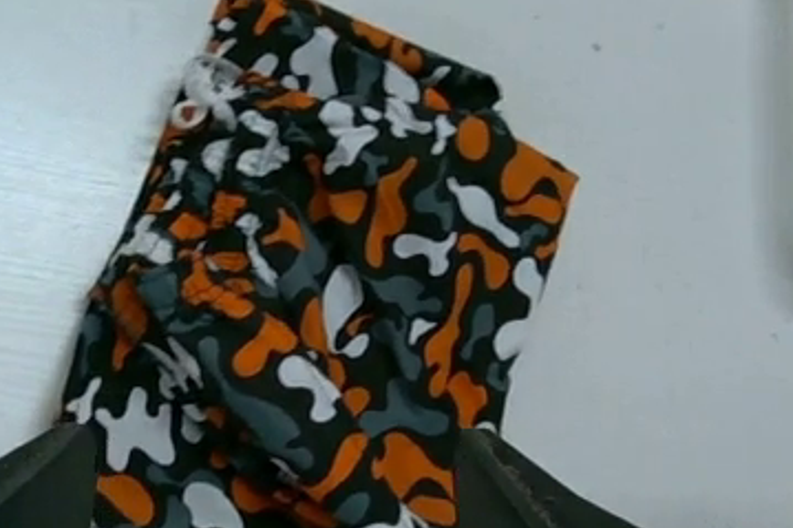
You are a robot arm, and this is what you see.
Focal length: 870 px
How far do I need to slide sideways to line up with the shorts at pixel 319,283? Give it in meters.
Right by 0.013 m
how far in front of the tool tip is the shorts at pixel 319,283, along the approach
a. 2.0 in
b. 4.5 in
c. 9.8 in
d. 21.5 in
c
